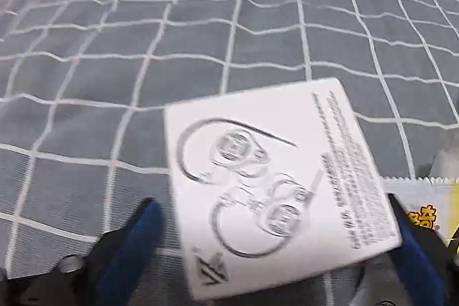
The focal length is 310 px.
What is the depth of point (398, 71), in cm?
18.9
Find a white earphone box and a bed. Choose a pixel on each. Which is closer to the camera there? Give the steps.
White earphone box: at (278, 190), depth: about 9.5 cm
Bed: at (71, 46), depth: about 17.6 cm
Comparison: 9.5 < 17.6
Closer to the camera: white earphone box
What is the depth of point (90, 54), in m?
0.172
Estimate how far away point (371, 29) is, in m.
0.216
